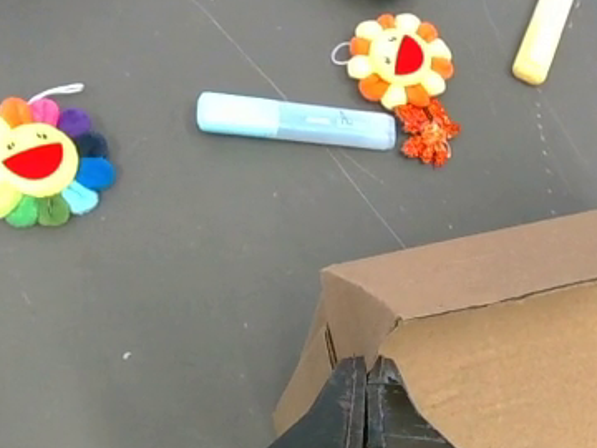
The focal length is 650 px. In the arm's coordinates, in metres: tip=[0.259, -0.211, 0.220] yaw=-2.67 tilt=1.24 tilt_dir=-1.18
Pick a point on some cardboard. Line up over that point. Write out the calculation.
Cardboard: pixel (581, 349)
Spot straight below the gripper: (367, 375)
Gap right in the image ~ 0.069 m
Gap up in the image ~ 0.016 m
Image right, in the arm's axes = (cos(yaw), sin(yaw)) = (cos(-2.67), sin(-2.67)) = (-0.891, -0.454)
Image up, in the arm's axes = (-sin(yaw), cos(yaw)) = (0.454, -0.891)
Move = gap right * image right + gap up * image up = 0.069 * (-0.891, -0.454) + 0.016 * (0.454, -0.891) = (-0.054, -0.046) m
Goal = tip + move = (0.259, -0.211) + (-0.054, -0.046) = (0.205, -0.257) m
Distance to move = sqrt((-0.054)**2 + (-0.046)**2) = 0.071 m
Already lined up (within 0.02 m)? 0.071 >= 0.02, so no
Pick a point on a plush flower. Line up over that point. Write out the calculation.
Plush flower: pixel (43, 170)
Spot straight below the gripper: (367, 375)
Gap right in the image ~ -0.134 m
Gap up in the image ~ 0.144 m
Image right, in the arm's axes = (cos(yaw), sin(yaw)) = (cos(-2.67), sin(-2.67)) = (-0.891, -0.454)
Image up, in the arm's axes = (-sin(yaw), cos(yaw)) = (0.454, -0.891)
Move = gap right * image right + gap up * image up = -0.134 * (-0.891, -0.454) + 0.144 * (0.454, -0.891) = (0.185, -0.067) m
Goal = tip + move = (0.259, -0.211) + (0.185, -0.067) = (0.444, -0.278) m
Distance to move = sqrt(0.185**2 + (-0.067)**2) = 0.197 m
Already lined up (within 0.02 m)? 0.197 >= 0.02, so no
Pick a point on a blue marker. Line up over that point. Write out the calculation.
Blue marker: pixel (228, 115)
Spot straight below the gripper: (367, 375)
Gap right in the image ~ -0.042 m
Gap up in the image ~ 0.190 m
Image right, in the arm's axes = (cos(yaw), sin(yaw)) = (cos(-2.67), sin(-2.67)) = (-0.891, -0.454)
Image up, in the arm's axes = (-sin(yaw), cos(yaw)) = (0.454, -0.891)
Move = gap right * image right + gap up * image up = -0.042 * (-0.891, -0.454) + 0.190 * (0.454, -0.891) = (0.124, -0.150) m
Goal = tip + move = (0.259, -0.211) + (0.124, -0.150) = (0.383, -0.361) m
Distance to move = sqrt(0.124**2 + (-0.150)**2) = 0.195 m
Already lined up (within 0.02 m)? 0.195 >= 0.02, so no
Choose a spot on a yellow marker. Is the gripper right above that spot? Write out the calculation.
Yellow marker: pixel (544, 32)
Spot straight below the gripper: (367, 375)
Gap right in the image ~ 0.166 m
Gap up in the image ~ 0.292 m
Image right, in the arm's axes = (cos(yaw), sin(yaw)) = (cos(-2.67), sin(-2.67)) = (-0.891, -0.454)
Image up, in the arm's axes = (-sin(yaw), cos(yaw)) = (0.454, -0.891)
Move = gap right * image right + gap up * image up = 0.166 * (-0.891, -0.454) + 0.292 * (0.454, -0.891) = (-0.015, -0.336) m
Goal = tip + move = (0.259, -0.211) + (-0.015, -0.336) = (0.244, -0.547) m
Distance to move = sqrt((-0.015)**2 + (-0.336)**2) = 0.336 m
Lined up (within 0.02 m)? 0.336 >= 0.02, so no
